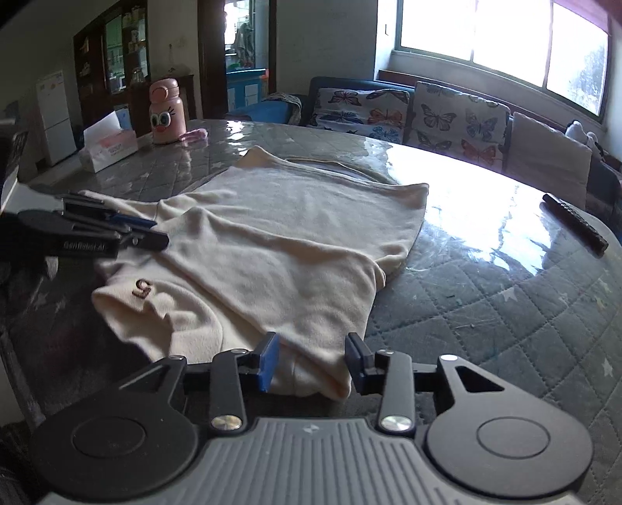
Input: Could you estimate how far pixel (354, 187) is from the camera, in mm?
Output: about 386 millimetres
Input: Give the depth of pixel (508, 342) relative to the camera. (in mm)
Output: about 192 millimetres
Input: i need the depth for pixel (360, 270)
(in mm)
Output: about 219 millimetres
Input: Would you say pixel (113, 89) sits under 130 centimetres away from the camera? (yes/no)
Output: no
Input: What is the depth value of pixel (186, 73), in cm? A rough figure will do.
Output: about 221 centimetres
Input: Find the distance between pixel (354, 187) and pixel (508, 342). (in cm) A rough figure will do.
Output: about 28 centimetres
